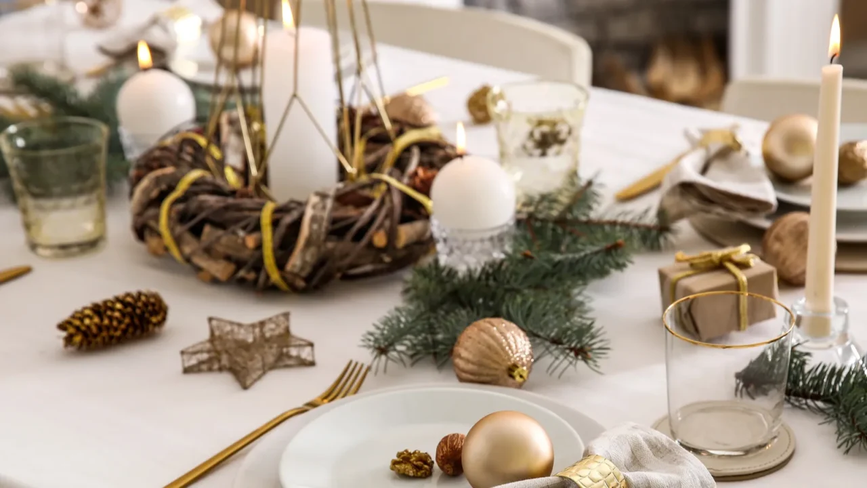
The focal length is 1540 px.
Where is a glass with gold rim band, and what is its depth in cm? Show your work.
Position in the image: (727, 371)
Opposite edges: (721, 456), (730, 291)
Span in the image = sqrt((730 - 721)**2 + (456 - 291)**2) = 165 px
Physical span ~ 10.3 cm
Distance = focal length * physical span / span in the image = 1540 * 10.3 / 165 = 96.1 cm
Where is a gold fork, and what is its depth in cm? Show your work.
Position in the image: (327, 396)
Opposite edges: (166, 486), (368, 368)
Span in the image = sqrt((368 - 166)**2 + (486 - 368)**2) = 234 px
Physical span ~ 16.4 cm
Distance = focal length * physical span / span in the image = 1540 * 16.4 / 234 = 107.9 cm
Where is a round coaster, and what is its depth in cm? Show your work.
Position in the image: (745, 462)
Opposite edges: (653, 427), (790, 459)
Span in the image = sqrt((790 - 653)**2 + (459 - 427)**2) = 141 px
Physical span ~ 8.8 cm
Distance = focal length * physical span / span in the image = 1540 * 8.8 / 141 = 96.1 cm
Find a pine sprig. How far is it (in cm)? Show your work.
Position in the image: (523, 285)
Opposite edges: (369, 350), (663, 225)
Span in the image = sqrt((663 - 369)**2 + (350 - 225)**2) = 319 px
Physical span ~ 24.2 cm
Distance = focal length * physical span / span in the image = 1540 * 24.2 / 319 = 116.8 cm
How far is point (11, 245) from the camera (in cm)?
138.7
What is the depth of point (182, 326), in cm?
120.7
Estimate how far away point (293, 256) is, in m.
1.19
